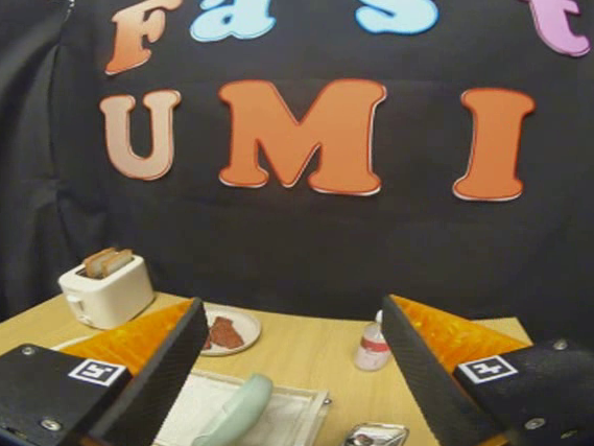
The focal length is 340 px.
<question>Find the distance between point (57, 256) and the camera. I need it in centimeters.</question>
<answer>93.6cm</answer>
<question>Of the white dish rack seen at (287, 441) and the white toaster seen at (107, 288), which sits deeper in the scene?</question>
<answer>The white toaster</answer>
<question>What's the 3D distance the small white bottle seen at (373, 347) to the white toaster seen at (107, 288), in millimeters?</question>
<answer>505mm</answer>
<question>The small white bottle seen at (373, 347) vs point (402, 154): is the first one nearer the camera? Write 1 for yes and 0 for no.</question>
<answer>1</answer>
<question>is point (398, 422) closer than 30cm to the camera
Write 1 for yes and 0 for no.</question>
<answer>0</answer>
